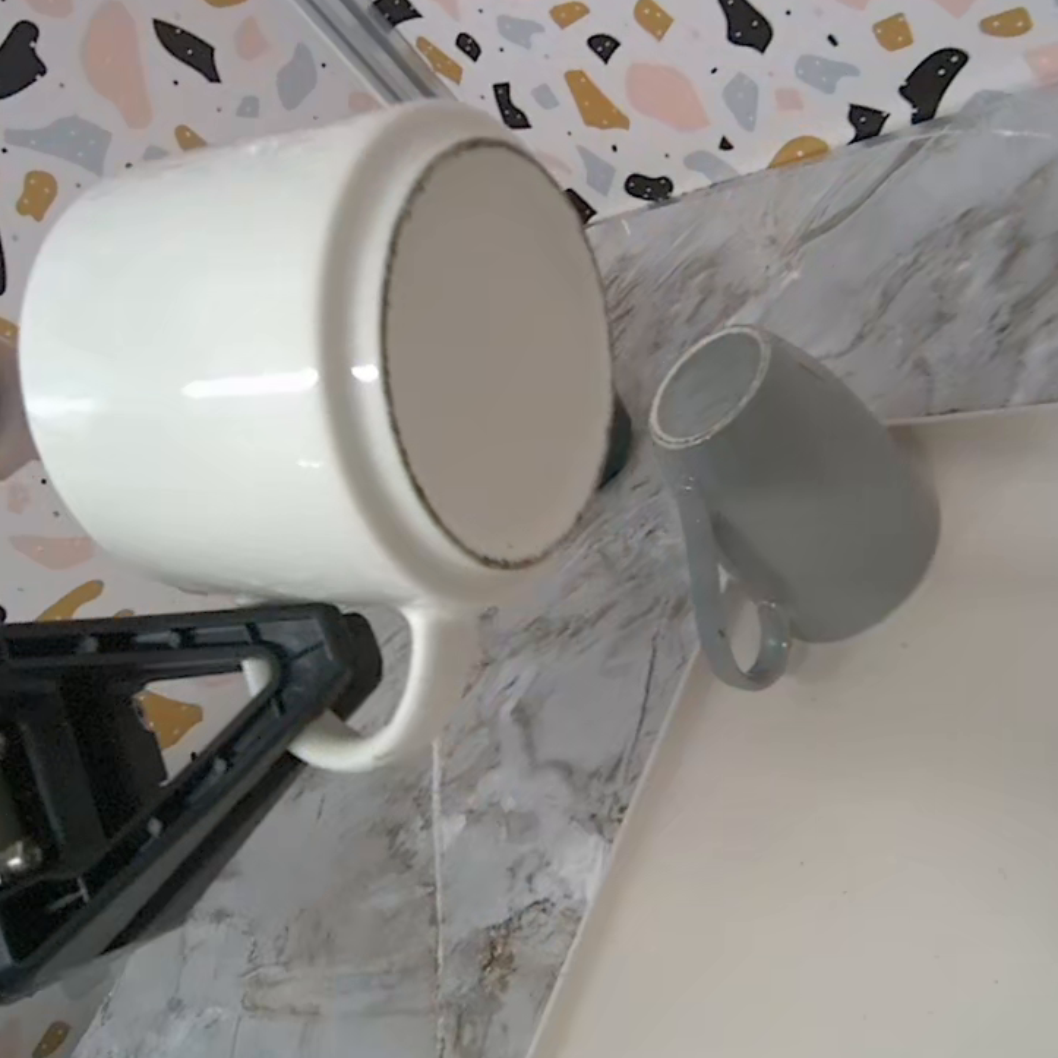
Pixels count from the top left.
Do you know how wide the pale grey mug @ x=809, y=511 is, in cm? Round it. 9 cm
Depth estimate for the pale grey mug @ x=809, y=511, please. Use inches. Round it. 14 in
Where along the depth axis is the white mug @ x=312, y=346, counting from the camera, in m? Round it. 0.14 m
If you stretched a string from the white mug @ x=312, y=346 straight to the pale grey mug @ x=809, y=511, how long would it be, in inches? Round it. 9 in
